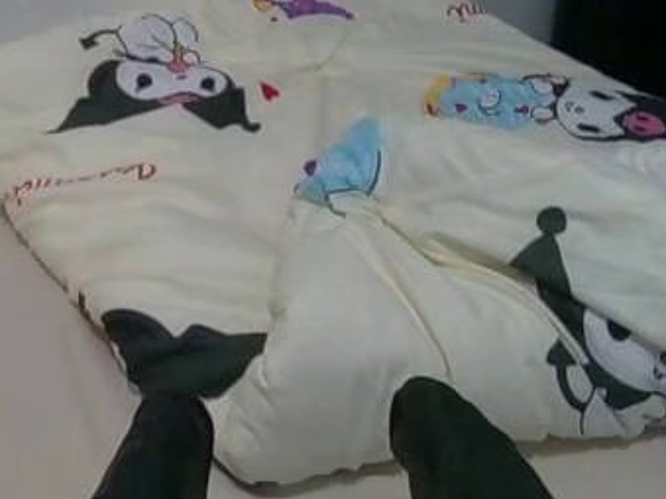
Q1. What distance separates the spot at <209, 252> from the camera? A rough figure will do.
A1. The depth is 62 centimeters.

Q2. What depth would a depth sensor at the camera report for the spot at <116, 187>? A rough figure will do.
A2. 69 centimeters, roughly.

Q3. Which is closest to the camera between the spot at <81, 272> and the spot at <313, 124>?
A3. The spot at <81, 272> is nearer the lens.

